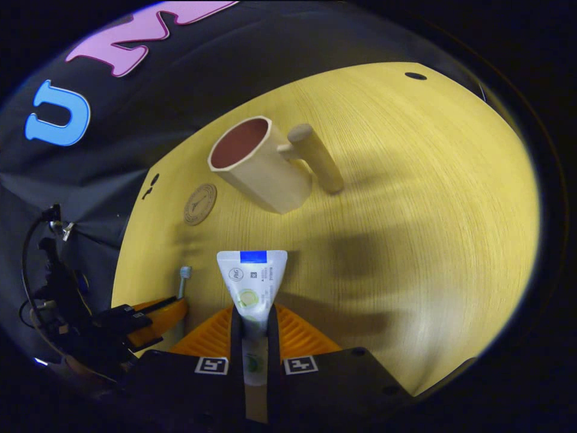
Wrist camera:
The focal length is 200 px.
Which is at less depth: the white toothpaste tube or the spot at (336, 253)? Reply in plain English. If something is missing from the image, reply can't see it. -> Comparing the white toothpaste tube with the spot at (336, 253), the nearer to the camera is the white toothpaste tube.
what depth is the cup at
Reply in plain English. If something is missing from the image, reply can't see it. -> From the viewpoint of this photo, the cup is 16.7 cm away.
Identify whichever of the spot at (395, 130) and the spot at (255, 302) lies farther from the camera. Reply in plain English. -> Given the spot at (395, 130) and the spot at (255, 302), the farther one from the lens is the spot at (395, 130).
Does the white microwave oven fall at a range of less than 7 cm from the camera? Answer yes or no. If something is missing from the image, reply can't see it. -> can't see it
